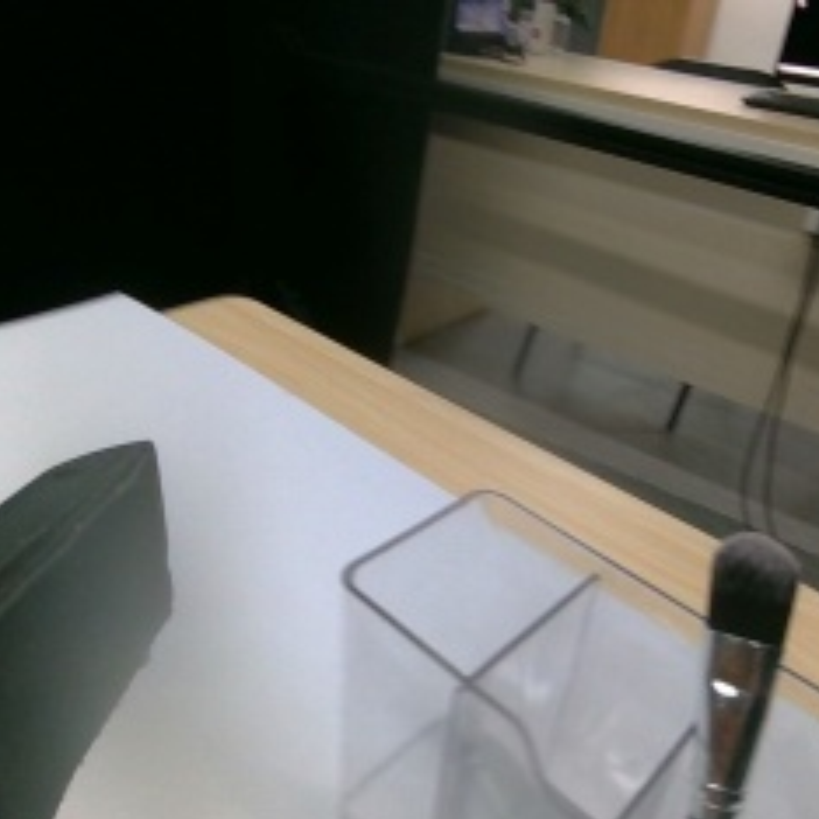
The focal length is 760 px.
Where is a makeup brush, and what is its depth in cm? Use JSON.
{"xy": [754, 568], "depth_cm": 18.1}
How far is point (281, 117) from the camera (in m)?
1.360
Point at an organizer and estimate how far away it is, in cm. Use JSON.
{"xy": [523, 656], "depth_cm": 19.2}
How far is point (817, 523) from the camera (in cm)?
153.8
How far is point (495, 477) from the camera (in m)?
0.447
